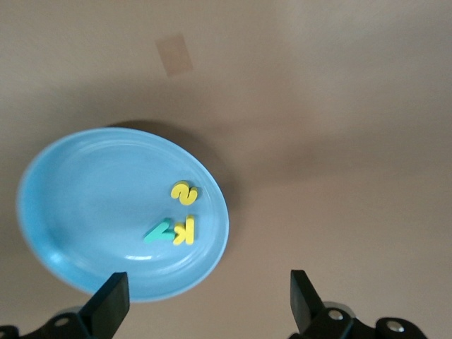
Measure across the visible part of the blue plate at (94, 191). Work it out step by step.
Physical span ≈ 19.6 cm
Opposite edges: (18, 193), (227, 233)
Span in the image = √((227 - 18)² + (233 - 193)²) = 213 px
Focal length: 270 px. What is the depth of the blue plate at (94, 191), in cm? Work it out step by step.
Distance = focal length × physical span / span in the image = 270 × 19.6 / 213 = 24.8 cm
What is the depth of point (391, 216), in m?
0.302
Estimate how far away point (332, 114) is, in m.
0.255
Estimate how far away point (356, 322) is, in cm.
10.5
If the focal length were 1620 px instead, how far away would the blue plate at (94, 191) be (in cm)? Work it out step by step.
Distance = focal length × physical span / span in the image = 1620 × 19.6 / 213 = 149.1 cm
